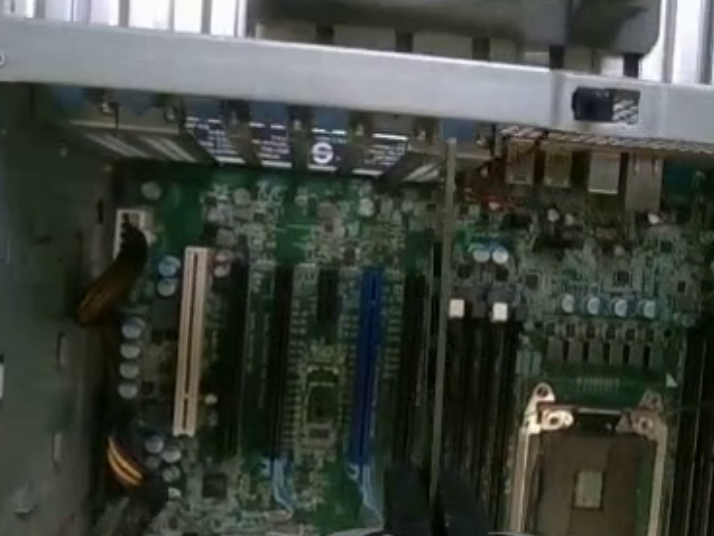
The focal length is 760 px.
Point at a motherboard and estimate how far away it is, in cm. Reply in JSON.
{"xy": [293, 312], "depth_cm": 36.4}
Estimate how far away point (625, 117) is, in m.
0.22
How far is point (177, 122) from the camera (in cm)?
24.9
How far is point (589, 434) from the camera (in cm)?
37.8
